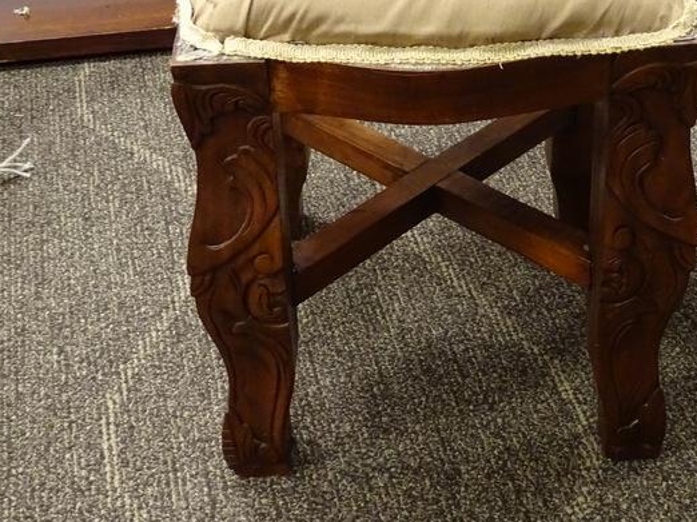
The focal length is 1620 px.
Q: I'm curious how wide the carved wooden furniture at <533, 104> is.
A: 0.41 m.
Q: Planning a pinch grasp on the carved scroll foot at <241, 254>: how wide is it?
A: 0.08 m.
Q: Please, the length of the carved scroll foot at <241, 254>?
A: 0.33 m.
Q: Please report the distance between the lens and the carved scroll foot at <241, 254>.
A: 1.30 m.
Q: For the log: distance between the carved scroll foot at <241, 254> and the carved wooden furniture at <533, 104>?
A: 0.26 m.
